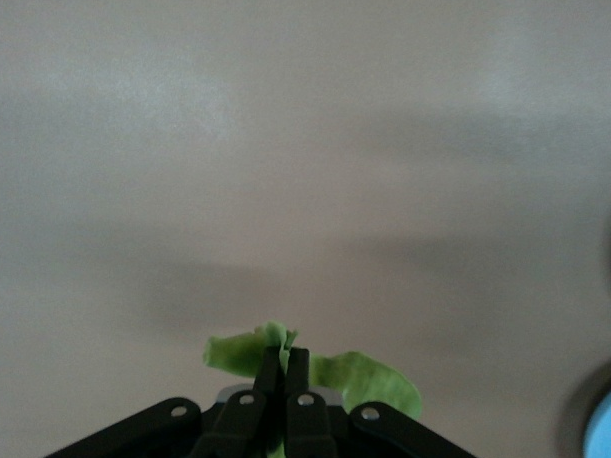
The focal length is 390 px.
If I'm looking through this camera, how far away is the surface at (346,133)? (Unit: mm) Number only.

299

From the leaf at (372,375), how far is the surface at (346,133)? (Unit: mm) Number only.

197

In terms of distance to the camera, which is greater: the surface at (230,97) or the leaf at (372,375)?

surface at (230,97)

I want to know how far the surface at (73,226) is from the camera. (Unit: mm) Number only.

325

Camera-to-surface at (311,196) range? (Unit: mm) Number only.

313

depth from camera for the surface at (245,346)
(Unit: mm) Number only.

153

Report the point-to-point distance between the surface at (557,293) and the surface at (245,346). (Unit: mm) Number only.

302

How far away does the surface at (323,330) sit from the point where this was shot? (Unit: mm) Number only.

346

